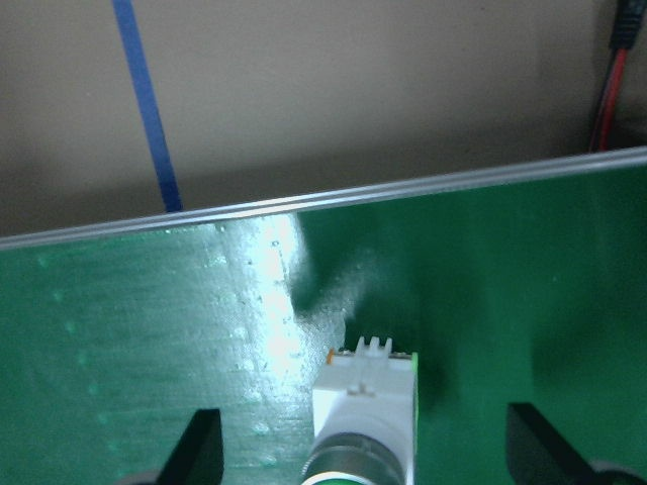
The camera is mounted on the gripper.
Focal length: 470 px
Q1. Give the depth of pixel column 143, row 293 relative to the camera. [inches]
A1. roughly 7.5 in

Q2. how far between pixel column 109, row 47 and the button near column 363, row 409
[inches]
A2. roughly 8.1 in

Q3. What's the camera's distance to the button near column 363, row 409? [inches]
A3. roughly 5.7 in

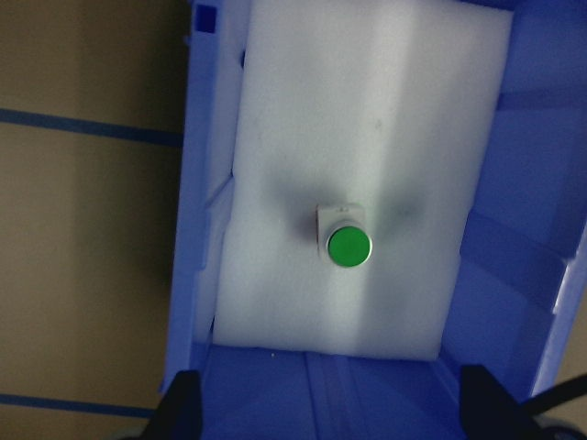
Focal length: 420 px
Q4. Give the depth of the blue bin near column 514, row 276 relative to the camera. [inches]
A4. roughly 11.3 in

Q5. how far between pixel column 282, row 214 and the blue bin near column 514, row 276
[inches]
A5. roughly 6.7 in

Q6. What's the camera's distance to pixel column 416, row 231? [inches]
A6. roughly 13.5 in

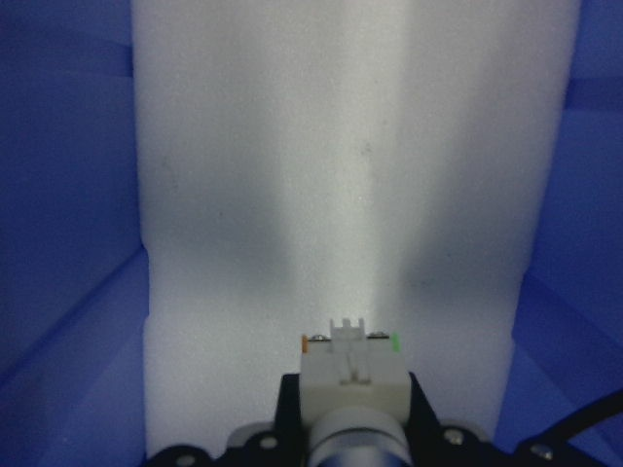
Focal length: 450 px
Q7. Give the depth of the blue plastic bin near column 57, row 244 relative to the camera. [inches]
A7. roughly 5.7 in

Q8. how far between the blue plastic bin near column 57, row 244 and pixel column 19, row 129
[inches]
A8. roughly 1.5 in

Q9. What's the camera's distance to pixel column 588, row 357? [inches]
A9. roughly 7.1 in

